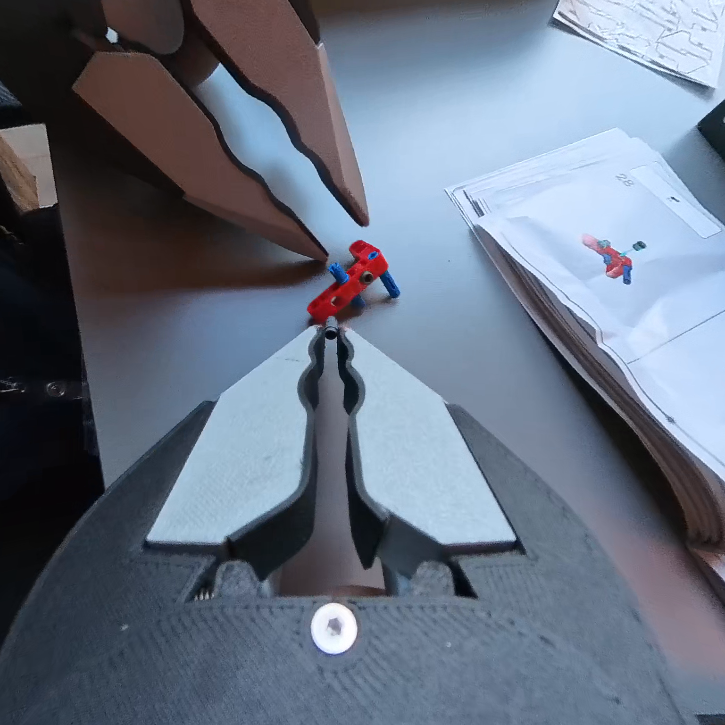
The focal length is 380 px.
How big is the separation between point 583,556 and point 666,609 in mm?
139

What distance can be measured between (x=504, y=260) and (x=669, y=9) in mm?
263

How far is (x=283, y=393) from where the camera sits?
0.097 meters

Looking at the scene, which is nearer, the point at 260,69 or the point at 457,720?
the point at 457,720

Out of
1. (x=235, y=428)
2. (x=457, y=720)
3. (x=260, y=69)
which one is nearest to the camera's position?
(x=457, y=720)

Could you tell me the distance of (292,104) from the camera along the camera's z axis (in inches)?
5.13

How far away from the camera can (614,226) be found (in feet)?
0.681

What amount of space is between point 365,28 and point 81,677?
304mm

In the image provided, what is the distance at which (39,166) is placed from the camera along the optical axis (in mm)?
957

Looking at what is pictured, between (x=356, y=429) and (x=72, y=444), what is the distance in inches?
8.26

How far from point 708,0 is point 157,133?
0.412m

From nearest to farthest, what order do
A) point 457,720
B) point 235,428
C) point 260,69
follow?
1. point 457,720
2. point 235,428
3. point 260,69

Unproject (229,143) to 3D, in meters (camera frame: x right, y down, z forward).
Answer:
(-0.068, -0.109, 0.187)

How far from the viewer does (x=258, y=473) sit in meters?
0.075

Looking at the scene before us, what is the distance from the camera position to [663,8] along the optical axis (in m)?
0.291

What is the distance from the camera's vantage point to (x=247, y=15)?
0.115 metres

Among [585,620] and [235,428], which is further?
[235,428]

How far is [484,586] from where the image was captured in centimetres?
6.0

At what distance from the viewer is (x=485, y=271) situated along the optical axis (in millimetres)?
192

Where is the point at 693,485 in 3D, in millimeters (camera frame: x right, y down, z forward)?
(123, 47, 154)

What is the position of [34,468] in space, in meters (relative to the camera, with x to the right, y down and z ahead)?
(-0.179, 0.058, 0.190)

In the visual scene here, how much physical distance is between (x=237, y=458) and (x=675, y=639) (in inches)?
7.28
